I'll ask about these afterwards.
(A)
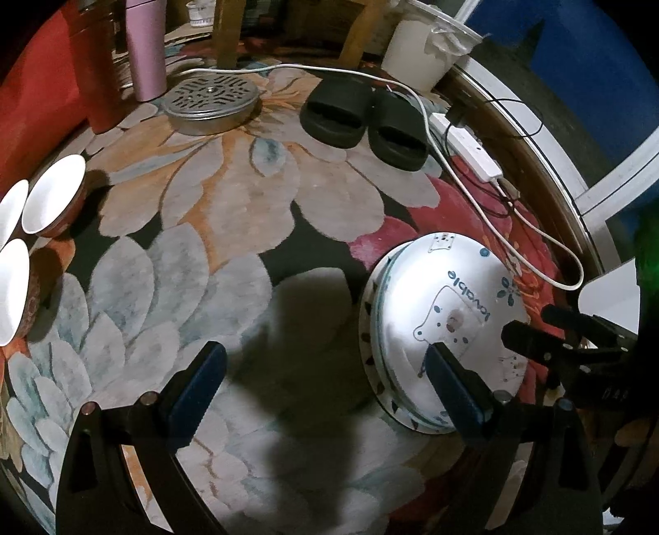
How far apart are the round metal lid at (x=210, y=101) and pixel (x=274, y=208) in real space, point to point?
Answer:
around 184 mm
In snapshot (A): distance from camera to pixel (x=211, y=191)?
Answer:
around 240 mm
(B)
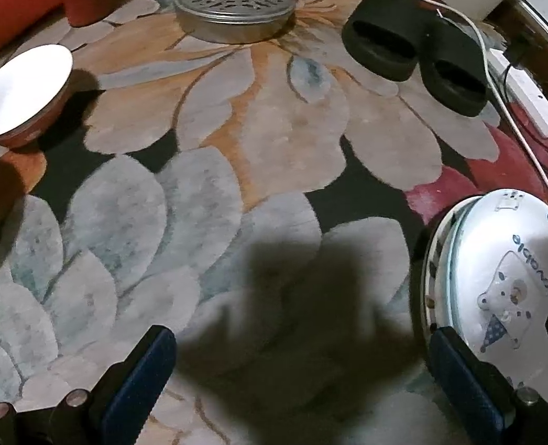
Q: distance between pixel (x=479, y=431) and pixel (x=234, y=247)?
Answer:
around 183 mm
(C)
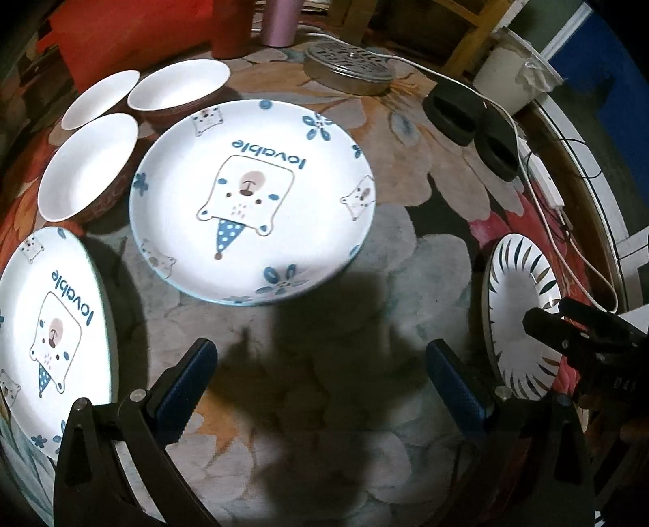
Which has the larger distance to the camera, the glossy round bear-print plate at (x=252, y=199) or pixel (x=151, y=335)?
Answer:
the glossy round bear-print plate at (x=252, y=199)
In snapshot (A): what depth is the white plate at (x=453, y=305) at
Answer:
around 232 mm
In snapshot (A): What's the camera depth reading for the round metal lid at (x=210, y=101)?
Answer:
around 246 mm
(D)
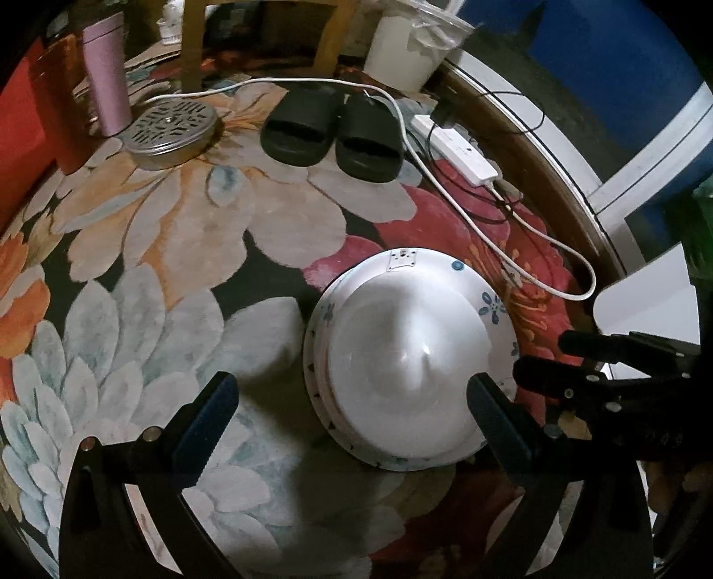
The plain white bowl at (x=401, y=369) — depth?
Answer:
around 220 mm
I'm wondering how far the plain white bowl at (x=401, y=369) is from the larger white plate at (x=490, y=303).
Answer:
around 111 mm
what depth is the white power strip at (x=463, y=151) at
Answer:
around 423 mm
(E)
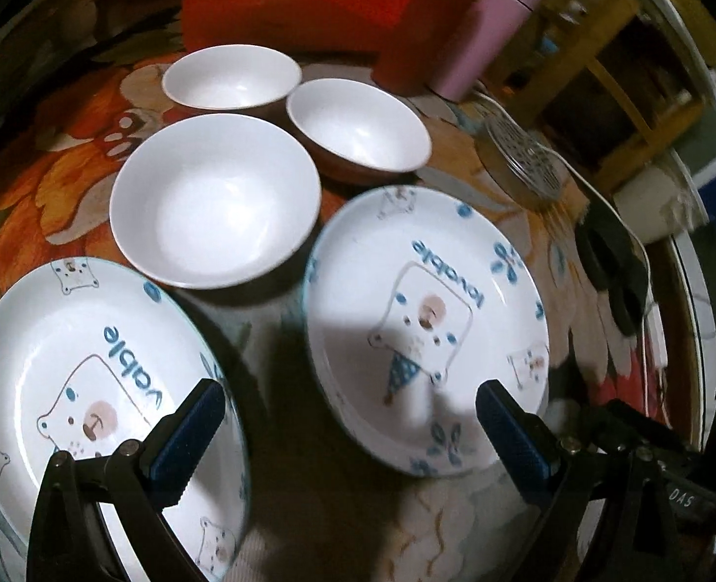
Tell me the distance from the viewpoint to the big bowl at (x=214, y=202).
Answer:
around 162 mm
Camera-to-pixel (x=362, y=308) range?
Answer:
around 183 mm
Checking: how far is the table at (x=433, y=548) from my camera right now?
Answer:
around 148 mm
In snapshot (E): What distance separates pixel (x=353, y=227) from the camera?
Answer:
around 183 mm
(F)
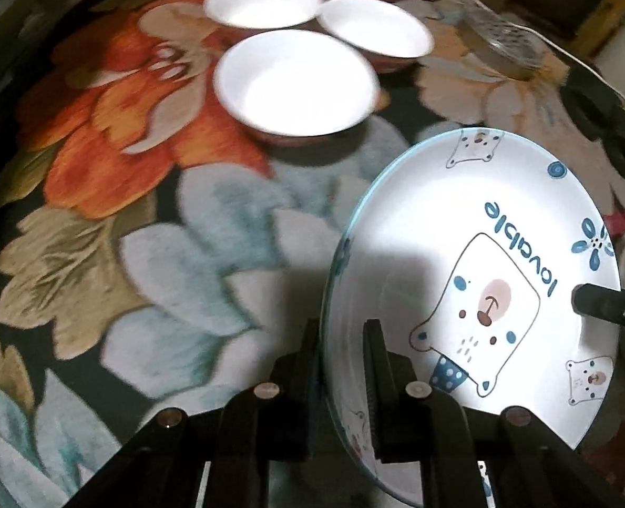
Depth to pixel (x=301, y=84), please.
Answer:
around 235 mm
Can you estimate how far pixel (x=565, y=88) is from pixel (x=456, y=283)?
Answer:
around 471 mm
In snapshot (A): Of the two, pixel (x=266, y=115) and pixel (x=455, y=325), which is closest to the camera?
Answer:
pixel (x=455, y=325)
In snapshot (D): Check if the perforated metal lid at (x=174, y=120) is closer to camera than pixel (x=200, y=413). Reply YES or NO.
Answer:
NO
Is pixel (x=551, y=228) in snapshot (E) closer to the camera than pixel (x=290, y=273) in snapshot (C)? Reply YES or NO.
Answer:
NO
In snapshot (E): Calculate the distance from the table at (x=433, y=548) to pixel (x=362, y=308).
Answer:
around 177 mm
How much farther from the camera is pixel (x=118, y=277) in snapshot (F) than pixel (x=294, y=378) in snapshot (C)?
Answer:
31 mm
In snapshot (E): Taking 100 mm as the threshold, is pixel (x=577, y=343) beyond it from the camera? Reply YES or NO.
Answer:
YES
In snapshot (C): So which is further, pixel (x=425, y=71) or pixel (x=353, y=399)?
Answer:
pixel (x=425, y=71)
